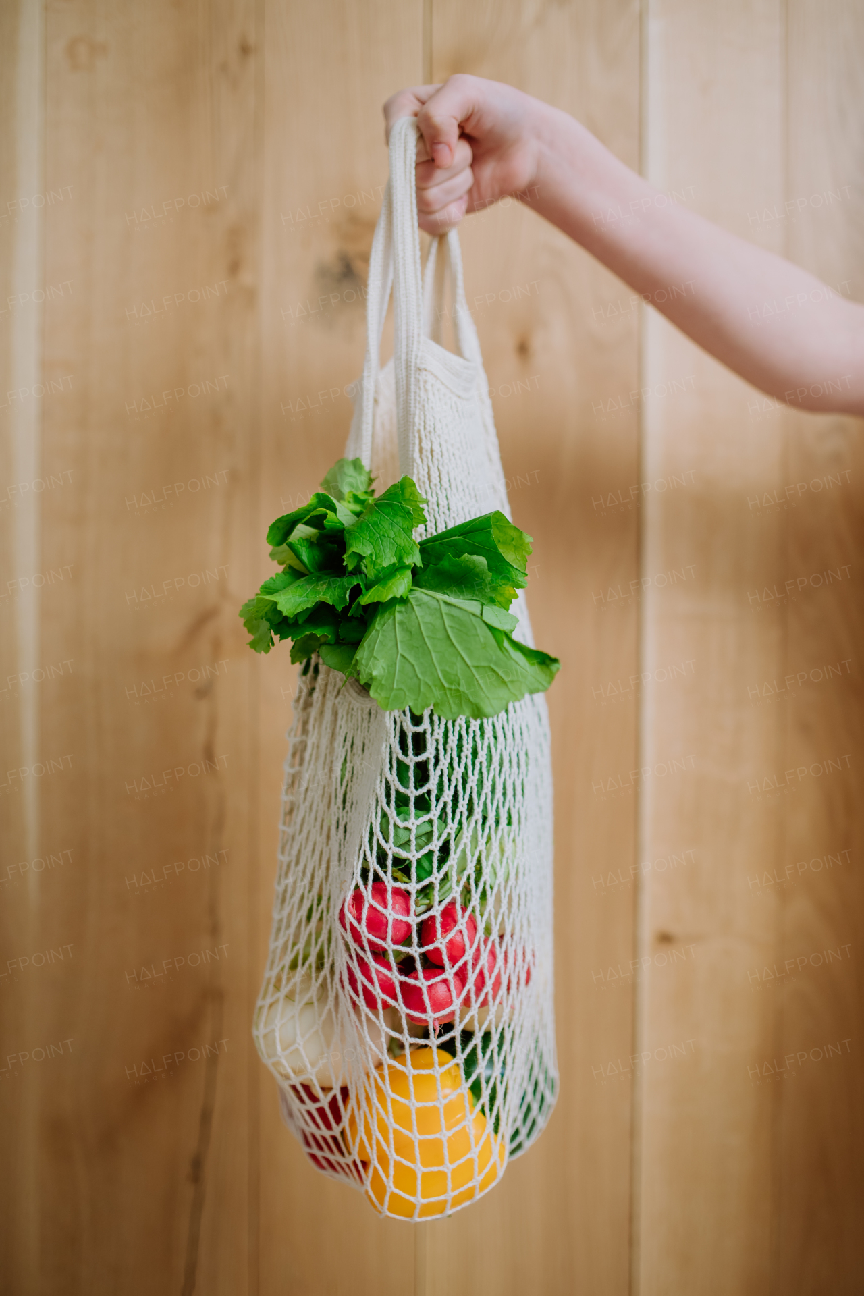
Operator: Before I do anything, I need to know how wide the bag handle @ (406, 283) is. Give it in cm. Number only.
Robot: 1.8
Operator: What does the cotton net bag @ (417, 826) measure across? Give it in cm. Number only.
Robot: 16.3
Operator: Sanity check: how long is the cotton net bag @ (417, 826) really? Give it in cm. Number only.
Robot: 67.5
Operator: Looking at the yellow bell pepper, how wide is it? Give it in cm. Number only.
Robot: 8.0
